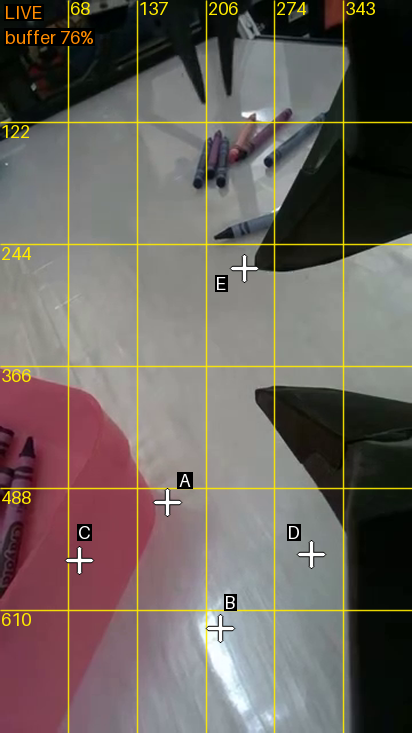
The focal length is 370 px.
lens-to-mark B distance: 133 millimetres
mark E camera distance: 248 millimetres
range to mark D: 138 millimetres
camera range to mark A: 166 millimetres
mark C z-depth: 113 millimetres
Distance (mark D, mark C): 83 millimetres
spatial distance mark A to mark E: 156 millimetres
